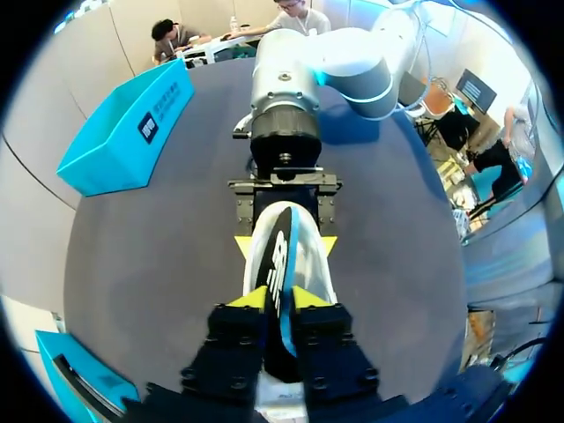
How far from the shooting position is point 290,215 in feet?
0.417

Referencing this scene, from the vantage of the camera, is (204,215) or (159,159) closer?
(204,215)

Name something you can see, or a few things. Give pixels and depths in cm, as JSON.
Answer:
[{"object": "insole", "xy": [280, 265], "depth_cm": 11.8}]

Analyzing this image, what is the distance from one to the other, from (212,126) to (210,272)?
0.315 meters

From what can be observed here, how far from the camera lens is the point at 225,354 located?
2.25 inches

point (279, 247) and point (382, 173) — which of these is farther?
point (382, 173)

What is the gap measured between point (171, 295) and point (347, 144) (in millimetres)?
413

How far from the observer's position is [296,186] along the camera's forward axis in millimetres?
210

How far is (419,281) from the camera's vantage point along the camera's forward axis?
22.8 cm

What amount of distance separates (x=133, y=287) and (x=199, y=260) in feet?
0.483

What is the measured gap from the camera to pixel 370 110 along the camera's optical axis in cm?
25.2

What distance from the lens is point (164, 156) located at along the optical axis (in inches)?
13.38

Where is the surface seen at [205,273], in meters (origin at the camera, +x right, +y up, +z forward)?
(-0.108, -0.083, 0.244)

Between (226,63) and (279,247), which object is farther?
(226,63)

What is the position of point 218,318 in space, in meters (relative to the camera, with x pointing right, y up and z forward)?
(-0.030, -0.050, 0.077)

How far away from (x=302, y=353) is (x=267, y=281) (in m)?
0.065

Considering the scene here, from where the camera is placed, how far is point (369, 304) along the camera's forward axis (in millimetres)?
221

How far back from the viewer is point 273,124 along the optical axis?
5.65 inches
